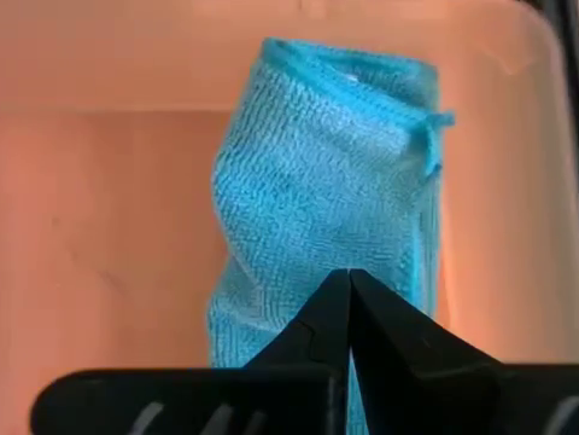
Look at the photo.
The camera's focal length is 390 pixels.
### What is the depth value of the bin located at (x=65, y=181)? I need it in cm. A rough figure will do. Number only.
16

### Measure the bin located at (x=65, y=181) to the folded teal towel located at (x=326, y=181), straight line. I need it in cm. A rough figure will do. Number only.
11

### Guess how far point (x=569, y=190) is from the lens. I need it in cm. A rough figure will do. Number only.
17

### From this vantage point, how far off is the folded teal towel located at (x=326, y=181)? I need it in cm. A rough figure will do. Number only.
13

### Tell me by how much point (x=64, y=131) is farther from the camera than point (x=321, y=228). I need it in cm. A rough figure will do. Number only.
3

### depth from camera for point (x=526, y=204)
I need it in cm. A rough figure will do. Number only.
17

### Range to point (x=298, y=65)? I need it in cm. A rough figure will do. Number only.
13

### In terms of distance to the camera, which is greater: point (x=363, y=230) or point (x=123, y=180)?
point (x=123, y=180)

